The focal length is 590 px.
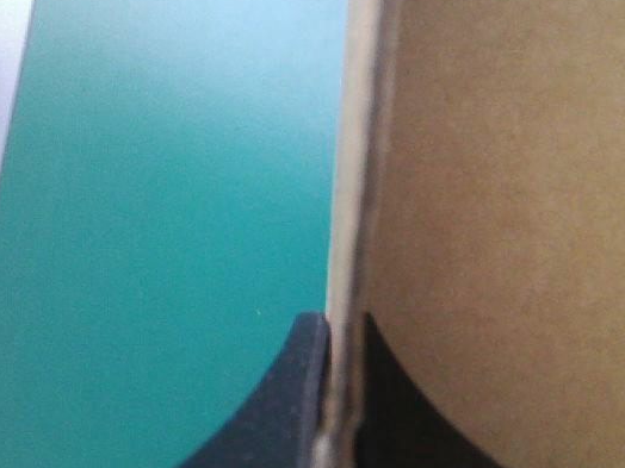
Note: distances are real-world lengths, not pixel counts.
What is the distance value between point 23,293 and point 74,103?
0.463 ft

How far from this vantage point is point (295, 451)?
7.2cm

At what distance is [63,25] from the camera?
14.59 inches

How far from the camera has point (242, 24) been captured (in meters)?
0.305

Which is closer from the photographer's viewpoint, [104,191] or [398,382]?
[398,382]

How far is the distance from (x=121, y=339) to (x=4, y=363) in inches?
4.80

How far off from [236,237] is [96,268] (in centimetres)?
11.4

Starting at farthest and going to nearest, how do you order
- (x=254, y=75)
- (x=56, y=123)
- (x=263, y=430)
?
(x=56, y=123) > (x=254, y=75) > (x=263, y=430)

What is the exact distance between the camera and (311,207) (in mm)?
297

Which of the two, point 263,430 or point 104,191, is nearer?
point 263,430

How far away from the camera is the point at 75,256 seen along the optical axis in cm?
39.0

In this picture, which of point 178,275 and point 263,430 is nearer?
point 263,430

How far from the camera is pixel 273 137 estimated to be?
0.998 feet

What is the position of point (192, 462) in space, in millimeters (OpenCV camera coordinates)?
(-14, 26, 70)

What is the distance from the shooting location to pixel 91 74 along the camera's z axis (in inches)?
14.31

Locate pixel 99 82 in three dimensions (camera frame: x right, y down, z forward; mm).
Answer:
(-129, -92, 361)

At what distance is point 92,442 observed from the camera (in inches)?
15.75

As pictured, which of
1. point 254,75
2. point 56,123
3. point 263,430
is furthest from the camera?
point 56,123

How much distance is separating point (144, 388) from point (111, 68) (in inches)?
7.68

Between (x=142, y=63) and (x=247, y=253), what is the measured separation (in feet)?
0.421

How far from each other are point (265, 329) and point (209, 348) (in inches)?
1.64

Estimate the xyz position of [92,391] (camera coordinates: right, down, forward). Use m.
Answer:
(-0.141, 0.101, 0.395)

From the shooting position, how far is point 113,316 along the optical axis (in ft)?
1.238
